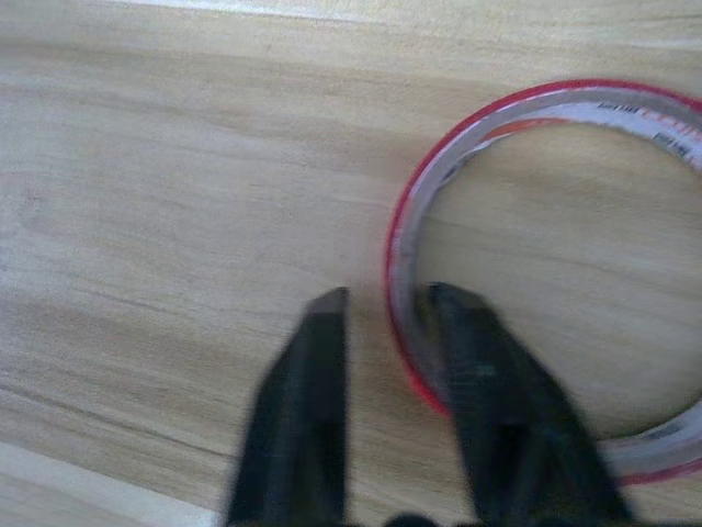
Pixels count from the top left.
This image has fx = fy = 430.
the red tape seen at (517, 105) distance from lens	4.2 in
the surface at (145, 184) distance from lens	5.1 in
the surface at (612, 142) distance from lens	4.1 in
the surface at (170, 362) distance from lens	4.9 in
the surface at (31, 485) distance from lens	5.2 in
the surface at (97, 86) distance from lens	5.3 in
